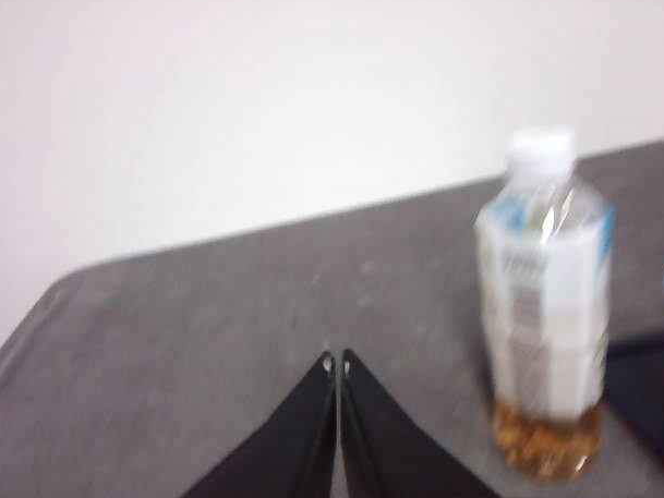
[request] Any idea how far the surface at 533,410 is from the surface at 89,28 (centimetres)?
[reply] Straight line: 66.2cm.
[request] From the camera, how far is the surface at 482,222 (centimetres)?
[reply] 27.2cm, roughly.
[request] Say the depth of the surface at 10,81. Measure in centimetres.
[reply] 64.8cm.
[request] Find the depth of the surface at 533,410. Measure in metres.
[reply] The camera is 0.301m from the surface at 533,410.
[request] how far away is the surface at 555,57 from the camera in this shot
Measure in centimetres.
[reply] Approximately 71.3cm.
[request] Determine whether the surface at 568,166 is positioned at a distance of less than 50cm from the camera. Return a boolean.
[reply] True
